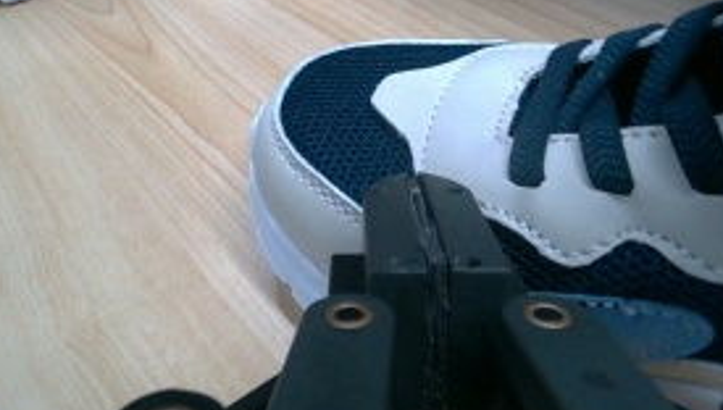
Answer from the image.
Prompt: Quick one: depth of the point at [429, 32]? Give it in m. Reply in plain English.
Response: About 0.220 metres from the camera.

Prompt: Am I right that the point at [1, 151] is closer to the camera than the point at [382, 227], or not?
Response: Nope

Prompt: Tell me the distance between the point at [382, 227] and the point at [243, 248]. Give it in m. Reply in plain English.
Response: 0.086 metres or so.

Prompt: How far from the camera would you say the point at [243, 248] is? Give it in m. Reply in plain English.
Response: It's roughly 0.166 metres from the lens.

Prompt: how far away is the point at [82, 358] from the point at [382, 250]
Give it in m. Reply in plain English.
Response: Around 0.106 metres.

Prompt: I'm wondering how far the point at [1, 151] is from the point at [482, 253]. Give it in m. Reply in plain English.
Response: Somewhere around 0.188 metres.

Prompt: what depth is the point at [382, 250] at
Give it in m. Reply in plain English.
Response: It's roughly 0.083 metres from the lens.

